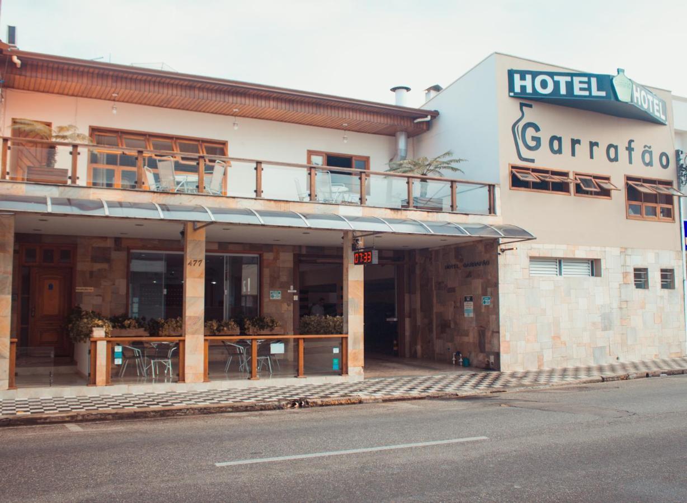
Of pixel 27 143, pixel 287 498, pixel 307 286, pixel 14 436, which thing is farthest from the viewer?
pixel 307 286

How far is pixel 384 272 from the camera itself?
2042 cm

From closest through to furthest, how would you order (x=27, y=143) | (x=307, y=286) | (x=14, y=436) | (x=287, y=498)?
(x=287, y=498) → (x=14, y=436) → (x=27, y=143) → (x=307, y=286)

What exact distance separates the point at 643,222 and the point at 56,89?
17.3m

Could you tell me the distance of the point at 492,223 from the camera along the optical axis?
54.8ft

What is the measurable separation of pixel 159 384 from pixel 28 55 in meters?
8.11

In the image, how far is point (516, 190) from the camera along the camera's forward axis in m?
17.2

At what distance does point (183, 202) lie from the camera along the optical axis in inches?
529

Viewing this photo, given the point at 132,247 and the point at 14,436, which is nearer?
the point at 14,436

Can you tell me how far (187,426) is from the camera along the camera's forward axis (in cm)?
909

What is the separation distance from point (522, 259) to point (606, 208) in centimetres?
393

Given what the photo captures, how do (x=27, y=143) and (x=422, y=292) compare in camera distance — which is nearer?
(x=27, y=143)

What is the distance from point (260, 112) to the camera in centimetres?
1753

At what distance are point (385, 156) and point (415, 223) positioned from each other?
5.90 metres

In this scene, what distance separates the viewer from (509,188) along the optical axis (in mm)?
17062

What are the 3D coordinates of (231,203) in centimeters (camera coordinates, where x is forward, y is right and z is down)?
(1395, -252, -108)

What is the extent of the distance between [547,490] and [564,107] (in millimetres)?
15098

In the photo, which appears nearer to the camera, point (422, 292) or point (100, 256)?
point (100, 256)

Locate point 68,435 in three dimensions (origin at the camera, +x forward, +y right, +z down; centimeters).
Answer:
(831, -368, 246)

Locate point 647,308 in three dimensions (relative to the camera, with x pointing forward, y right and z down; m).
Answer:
(19.05, 9.34, 1.74)

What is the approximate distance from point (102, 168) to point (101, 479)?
8.49 metres

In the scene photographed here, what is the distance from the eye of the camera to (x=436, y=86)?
2220 cm

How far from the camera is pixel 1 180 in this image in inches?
481
